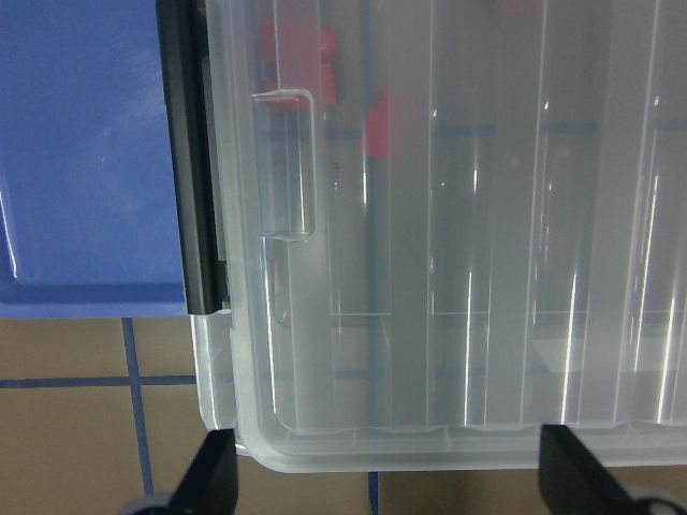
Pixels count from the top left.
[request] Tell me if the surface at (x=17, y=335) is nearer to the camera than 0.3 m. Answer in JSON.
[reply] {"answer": false}
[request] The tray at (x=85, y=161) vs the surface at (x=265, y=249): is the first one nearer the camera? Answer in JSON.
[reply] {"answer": false}
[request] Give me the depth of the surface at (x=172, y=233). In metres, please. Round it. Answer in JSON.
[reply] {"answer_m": 0.46}
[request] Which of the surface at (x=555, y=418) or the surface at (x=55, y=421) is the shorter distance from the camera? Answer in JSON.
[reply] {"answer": "surface at (x=555, y=418)"}
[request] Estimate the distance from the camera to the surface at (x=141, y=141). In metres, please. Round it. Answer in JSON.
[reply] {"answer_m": 0.44}
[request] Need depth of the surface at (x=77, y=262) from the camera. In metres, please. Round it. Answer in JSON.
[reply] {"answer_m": 0.47}
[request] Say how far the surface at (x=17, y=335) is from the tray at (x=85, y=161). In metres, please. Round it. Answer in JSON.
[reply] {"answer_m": 0.19}
